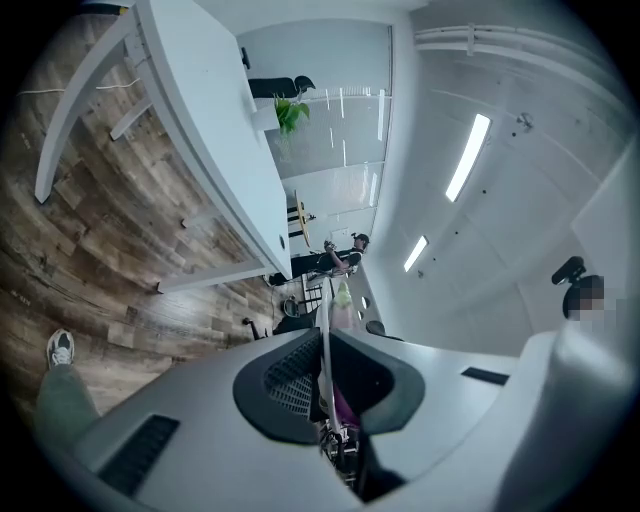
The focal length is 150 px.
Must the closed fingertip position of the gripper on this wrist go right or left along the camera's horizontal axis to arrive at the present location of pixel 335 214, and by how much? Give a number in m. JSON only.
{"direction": "right", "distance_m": 0.272}

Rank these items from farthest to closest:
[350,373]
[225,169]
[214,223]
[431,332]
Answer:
1. [431,332]
2. [214,223]
3. [225,169]
4. [350,373]

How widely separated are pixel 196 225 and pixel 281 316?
1819 millimetres

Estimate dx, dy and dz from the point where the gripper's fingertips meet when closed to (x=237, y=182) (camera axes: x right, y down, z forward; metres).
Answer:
(-0.200, -0.220, 0.187)

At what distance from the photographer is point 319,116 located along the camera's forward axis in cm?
158.6

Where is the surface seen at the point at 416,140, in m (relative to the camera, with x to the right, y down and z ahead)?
(1.575, -1.929, 1.909)

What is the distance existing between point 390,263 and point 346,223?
2099 mm

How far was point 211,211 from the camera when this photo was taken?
81.6cm

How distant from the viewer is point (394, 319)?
375.0 centimetres

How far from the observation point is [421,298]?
3357 mm

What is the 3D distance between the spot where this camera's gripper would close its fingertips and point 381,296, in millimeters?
4424

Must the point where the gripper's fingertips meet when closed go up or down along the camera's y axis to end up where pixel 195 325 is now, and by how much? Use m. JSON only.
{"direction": "down", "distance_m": 0.399}

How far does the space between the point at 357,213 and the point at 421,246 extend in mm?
1457

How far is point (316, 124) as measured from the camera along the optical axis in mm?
1674

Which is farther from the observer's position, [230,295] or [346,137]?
[346,137]

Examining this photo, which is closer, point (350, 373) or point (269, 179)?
point (350, 373)

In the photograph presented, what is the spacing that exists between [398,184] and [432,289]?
2.450m

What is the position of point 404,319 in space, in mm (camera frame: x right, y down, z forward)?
(2299, 1786, 3729)

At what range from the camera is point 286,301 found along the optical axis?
2.536 meters

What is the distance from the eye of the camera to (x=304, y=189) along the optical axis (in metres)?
2.499

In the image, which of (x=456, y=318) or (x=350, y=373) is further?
(x=456, y=318)

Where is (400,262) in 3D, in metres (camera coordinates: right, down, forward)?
(2.189, 0.190, 3.937)

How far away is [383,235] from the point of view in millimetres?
3865

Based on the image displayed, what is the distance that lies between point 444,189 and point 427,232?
3.206 feet

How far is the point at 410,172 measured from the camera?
242.2 cm

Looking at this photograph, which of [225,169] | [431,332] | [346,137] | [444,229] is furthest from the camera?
[431,332]

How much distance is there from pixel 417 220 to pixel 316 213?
2224 mm
